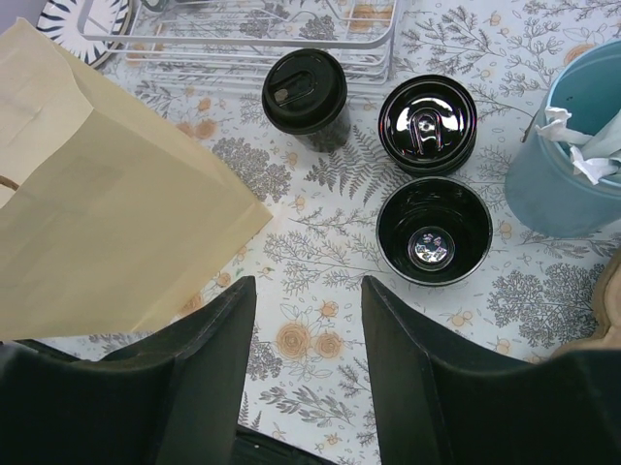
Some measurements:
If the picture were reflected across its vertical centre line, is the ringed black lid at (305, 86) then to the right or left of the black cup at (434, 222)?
right
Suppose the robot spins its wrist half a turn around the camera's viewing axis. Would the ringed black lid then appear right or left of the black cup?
right
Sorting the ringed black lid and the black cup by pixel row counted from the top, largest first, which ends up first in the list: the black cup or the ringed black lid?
the black cup
